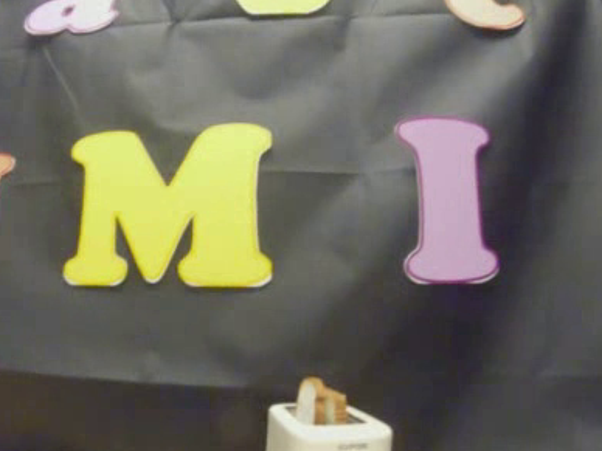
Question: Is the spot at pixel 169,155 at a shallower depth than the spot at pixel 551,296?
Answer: nope

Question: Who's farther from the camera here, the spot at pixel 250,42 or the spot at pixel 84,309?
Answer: the spot at pixel 250,42

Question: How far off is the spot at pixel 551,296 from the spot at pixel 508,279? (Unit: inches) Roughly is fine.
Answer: 3 inches

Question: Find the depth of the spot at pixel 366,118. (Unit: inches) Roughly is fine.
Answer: 33 inches

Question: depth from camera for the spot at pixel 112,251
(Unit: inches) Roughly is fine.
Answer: 31 inches

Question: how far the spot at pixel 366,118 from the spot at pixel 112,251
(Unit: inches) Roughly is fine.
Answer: 19 inches

